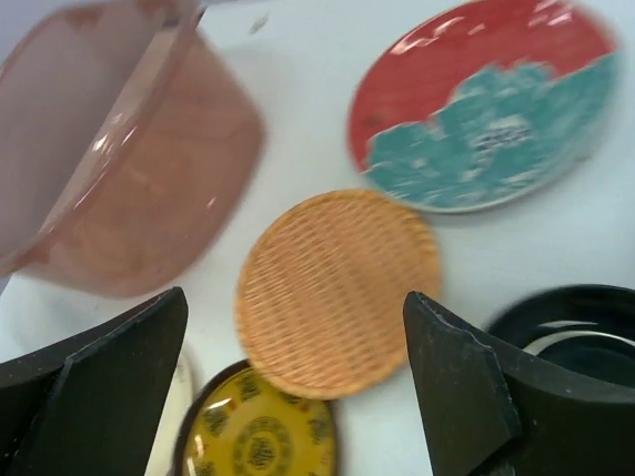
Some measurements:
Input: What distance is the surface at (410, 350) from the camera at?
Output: 140 mm
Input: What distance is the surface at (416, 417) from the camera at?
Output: 298 mm
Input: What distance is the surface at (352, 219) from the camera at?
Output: 380 mm
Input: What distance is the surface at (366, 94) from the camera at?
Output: 424 mm
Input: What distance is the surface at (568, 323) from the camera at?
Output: 269 mm
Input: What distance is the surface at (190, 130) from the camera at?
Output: 420 mm
